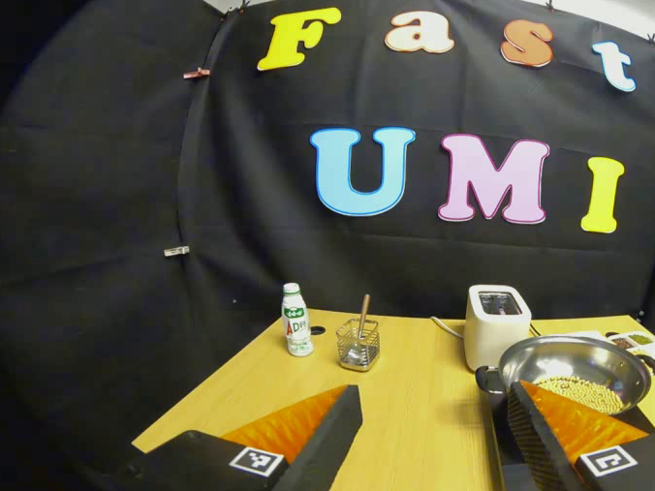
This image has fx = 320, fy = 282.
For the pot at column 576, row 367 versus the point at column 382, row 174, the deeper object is the point at column 382, row 174.
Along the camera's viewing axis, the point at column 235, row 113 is 99.2 centimetres out.
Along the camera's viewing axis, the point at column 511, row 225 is 86.1 centimetres out.
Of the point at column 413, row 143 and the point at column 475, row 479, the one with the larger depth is the point at column 413, row 143.
